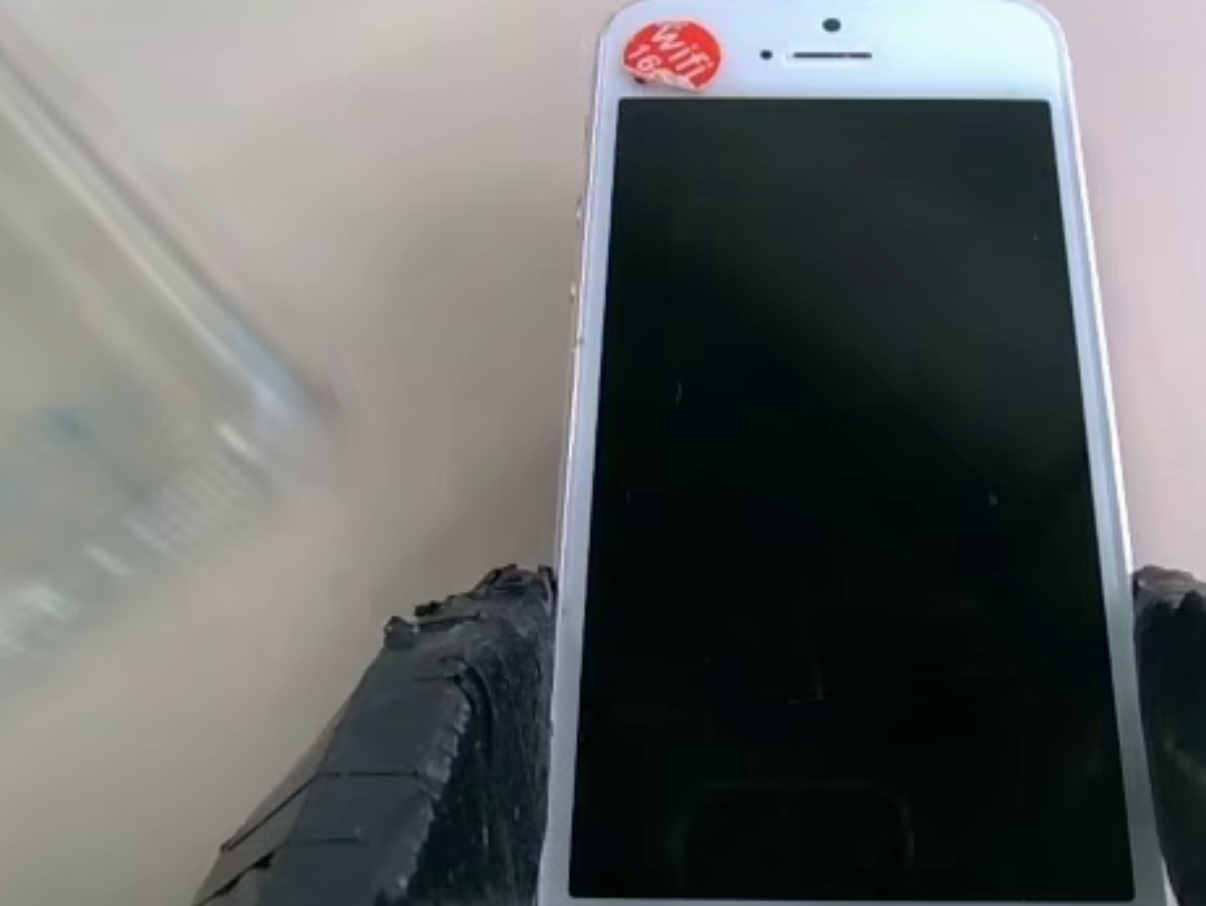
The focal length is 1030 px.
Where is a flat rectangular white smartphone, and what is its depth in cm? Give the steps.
Location: (841, 557)
Edges: (559, 548), (1128, 548)
Size in pixels = 1128 − 559 = 569 px
Physical size ≈ 5.3 cm
Depth = focal length × physical size ÷ size in pixels = 1030 × 5.3 ÷ 569 = 9.6 cm
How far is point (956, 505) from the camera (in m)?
0.098
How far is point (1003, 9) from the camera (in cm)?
12.0
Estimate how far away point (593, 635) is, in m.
0.094
